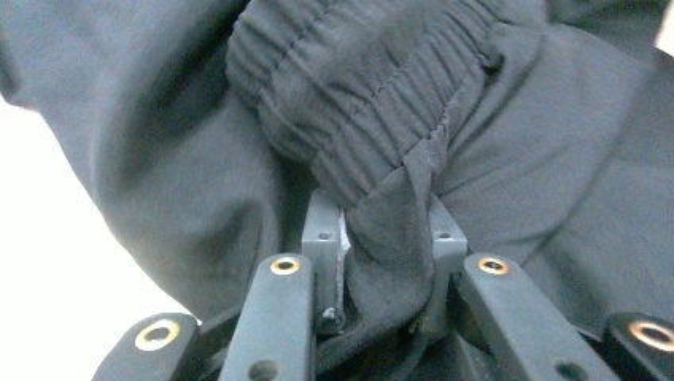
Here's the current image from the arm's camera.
depth from camera for the gathered elastic waistband at 358,88
1) 8.2 centimetres 2) 5.4 centimetres 3) 19.0 centimetres 4) 12.4 centimetres
1) 8.2 centimetres
What is the distance between the camera and the point at 158,40?
1) 2.3 centimetres 2) 3.7 centimetres 3) 9.6 centimetres 4) 5.9 centimetres
3) 9.6 centimetres
Based on this photo, what's the distance between the gathered elastic waistband at 358,88 and the point at 158,40?
1) 3.7 centimetres 2) 6.0 centimetres
2) 6.0 centimetres
Find the distance between the point at 382,272 and the camera.
1) 5.0 centimetres 2) 12.4 centimetres 3) 7.9 centimetres
3) 7.9 centimetres
Could you estimate how far the point at 340,84 is from the camera?
1) 8.1 centimetres 2) 15.1 centimetres
1) 8.1 centimetres
Let me know the depth of the point at 406,272.
1) 7.6 centimetres 2) 3.8 centimetres 3) 1.0 centimetres 4) 1.9 centimetres
1) 7.6 centimetres
Distance of the point at 352,75 from camera < 20 centimetres?
1) No 2) Yes
2) Yes
